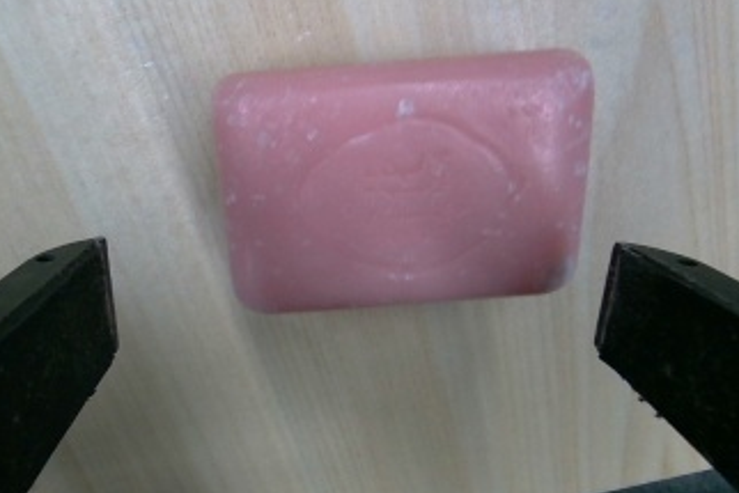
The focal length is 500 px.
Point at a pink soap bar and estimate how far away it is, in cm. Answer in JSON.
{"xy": [405, 180], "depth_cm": 10.0}
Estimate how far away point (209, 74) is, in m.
0.121
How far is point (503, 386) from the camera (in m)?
0.149
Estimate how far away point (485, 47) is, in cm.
11.8
